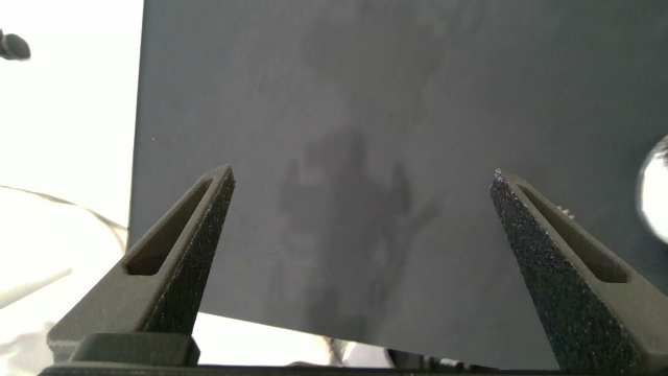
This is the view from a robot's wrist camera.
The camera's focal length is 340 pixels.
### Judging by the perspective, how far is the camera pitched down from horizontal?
About 81 degrees.

